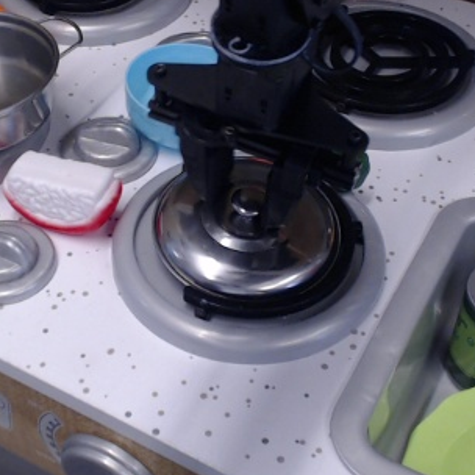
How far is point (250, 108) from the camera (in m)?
0.400
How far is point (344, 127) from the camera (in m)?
0.407
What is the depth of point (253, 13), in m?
0.358
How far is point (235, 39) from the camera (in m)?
0.373
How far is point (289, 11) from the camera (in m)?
0.356
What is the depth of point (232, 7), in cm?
36.4
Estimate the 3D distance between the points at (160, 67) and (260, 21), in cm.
7.9
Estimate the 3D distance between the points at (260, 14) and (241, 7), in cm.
0.9
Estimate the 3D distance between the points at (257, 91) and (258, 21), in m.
0.038
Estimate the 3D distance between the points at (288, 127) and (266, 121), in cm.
1.1
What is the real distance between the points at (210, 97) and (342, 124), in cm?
5.9
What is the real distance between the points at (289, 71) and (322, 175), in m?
0.058
